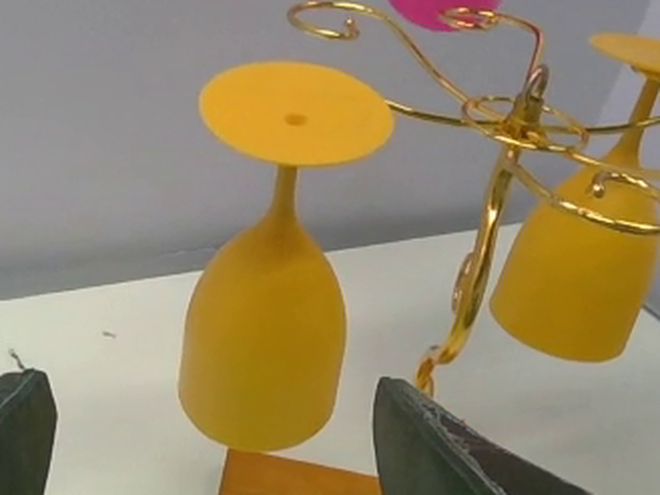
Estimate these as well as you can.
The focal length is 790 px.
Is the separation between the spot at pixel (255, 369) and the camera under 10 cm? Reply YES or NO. NO
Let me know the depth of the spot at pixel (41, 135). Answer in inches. 25.8 in
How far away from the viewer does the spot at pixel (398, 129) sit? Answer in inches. 34.0 in
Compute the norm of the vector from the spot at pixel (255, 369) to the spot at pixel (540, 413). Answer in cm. 42.6 cm
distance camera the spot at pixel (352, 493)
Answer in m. 0.556 m
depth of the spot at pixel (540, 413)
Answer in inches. 28.0 in
